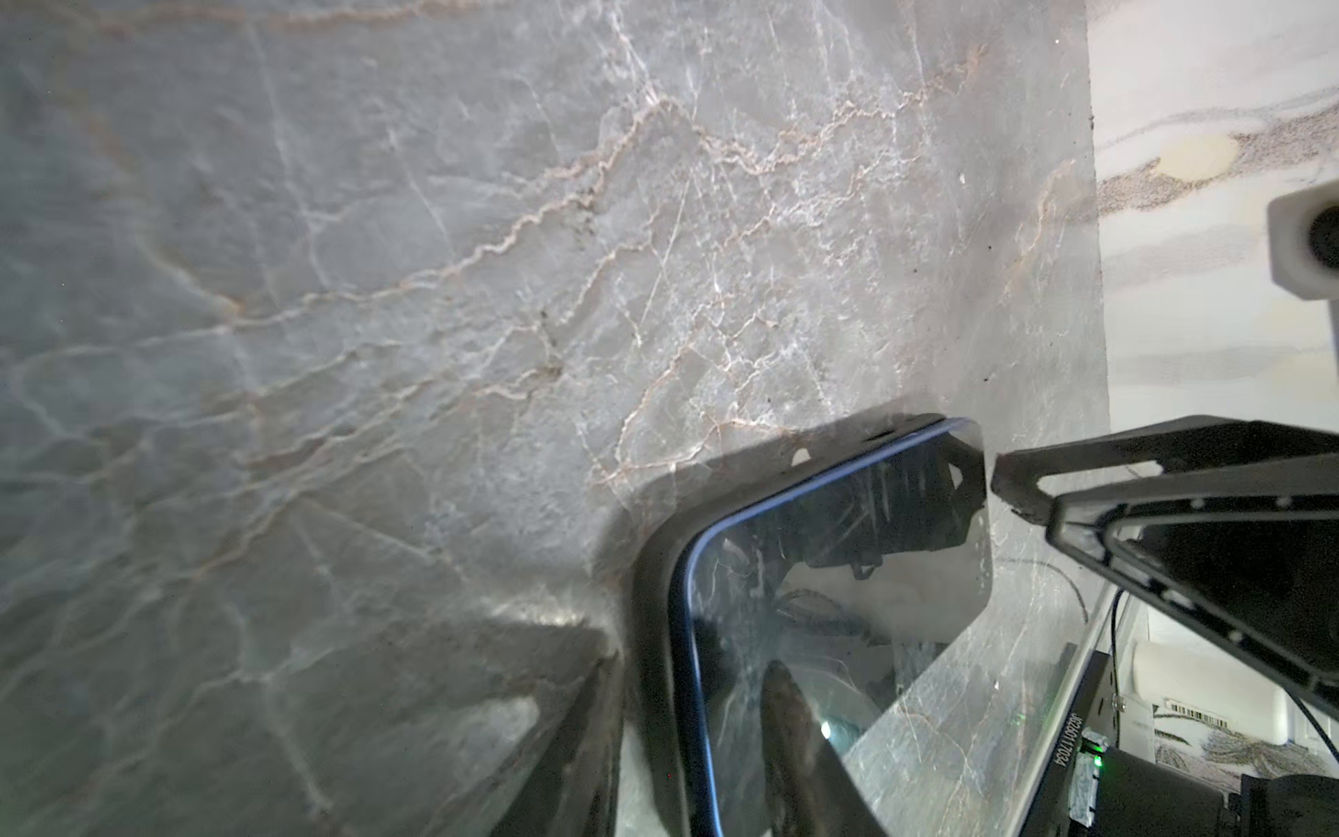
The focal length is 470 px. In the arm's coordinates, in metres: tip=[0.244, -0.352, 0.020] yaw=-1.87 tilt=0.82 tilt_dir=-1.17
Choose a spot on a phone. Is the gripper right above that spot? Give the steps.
Phone: pixel (830, 570)
Where the gripper would land: (679, 682)
Gap right in the image ≈ 0.051 m
Gap up in the image ≈ 0.012 m
Image right, in the arm's axes = (cos(yaw), sin(yaw)) = (cos(-1.87), sin(-1.87)) = (-0.295, -0.956)
Image up, in the arm's axes = (-sin(yaw), cos(yaw)) = (0.956, -0.295)
Move = gap right * image right + gap up * image up = 0.051 * (-0.295, -0.956) + 0.012 * (0.956, -0.295) = (-0.004, -0.052) m
New position = tip + move = (0.244, -0.352) + (-0.004, -0.052) = (0.240, -0.404) m
Length of the move = sqrt((-0.004)^2 + (-0.052)^2) = 0.052 m
Lined up (within 0.02 m)? 0.052 >= 0.02, so no
